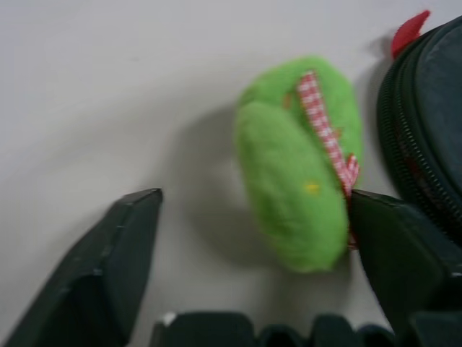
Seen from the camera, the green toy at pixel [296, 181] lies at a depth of 7.7 centimetres.
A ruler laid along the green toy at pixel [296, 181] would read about 7.2 centimetres.
